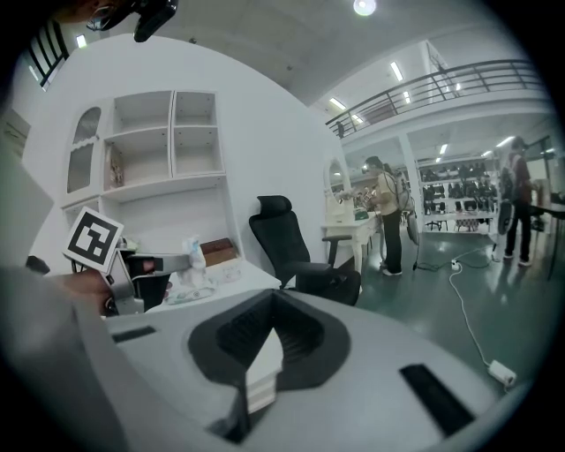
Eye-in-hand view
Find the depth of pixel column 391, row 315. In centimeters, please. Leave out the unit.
80.4
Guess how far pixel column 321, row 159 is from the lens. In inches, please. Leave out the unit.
60.6
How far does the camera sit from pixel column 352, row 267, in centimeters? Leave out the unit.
173.7
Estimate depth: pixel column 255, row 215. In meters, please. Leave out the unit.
0.922
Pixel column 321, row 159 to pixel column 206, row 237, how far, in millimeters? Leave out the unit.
1546
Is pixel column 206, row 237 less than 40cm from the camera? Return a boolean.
false
